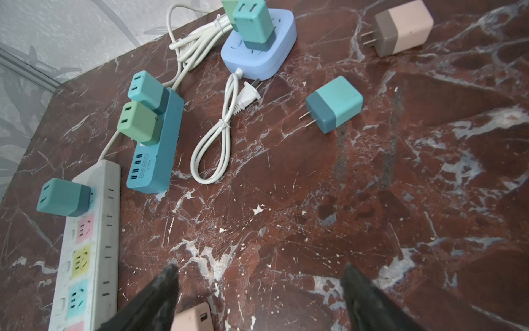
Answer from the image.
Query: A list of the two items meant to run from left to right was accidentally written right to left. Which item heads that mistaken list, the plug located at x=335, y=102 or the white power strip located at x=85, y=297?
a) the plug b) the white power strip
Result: a
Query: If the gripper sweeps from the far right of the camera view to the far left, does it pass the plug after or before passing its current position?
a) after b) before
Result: b
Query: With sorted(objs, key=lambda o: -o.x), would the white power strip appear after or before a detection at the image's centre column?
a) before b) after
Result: b
